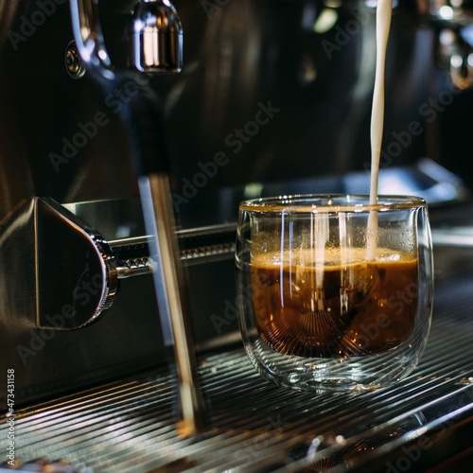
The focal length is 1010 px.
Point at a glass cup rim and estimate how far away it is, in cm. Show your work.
Location: (330, 203)
Endpoints: (239, 205), (425, 201)
Size in the image = sqrt((425 - 239)**2 + (205 - 201)**2) = 186 px
Actual size ~ 8.5 cm
Distance = focal length * actual size / size in the image = 1010 * 8.5 / 186 = 46.2 cm
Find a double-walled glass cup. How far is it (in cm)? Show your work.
Location: (334, 289)
Endpoints: (237, 235), (425, 341)
Size in the image = sqrt((425 - 237)**2 + (341 - 235)**2) = 216 px
Actual size ~ 9.0 cm
Distance = focal length * actual size / size in the image = 1010 * 9.0 / 216 = 42.1 cm
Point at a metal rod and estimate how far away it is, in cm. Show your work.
Location: (172, 296)
Endpoints: (151, 175), (195, 430)
Size in the image = sqrt((195 - 151)**2 + (430 - 175)**2) = 259 px
Actual size ~ 9.0 cm
Distance = focal length * actual size / size in the image = 1010 * 9.0 / 259 = 35.1 cm
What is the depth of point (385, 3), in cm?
42.9
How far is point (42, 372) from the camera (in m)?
0.44
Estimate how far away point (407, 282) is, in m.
0.42
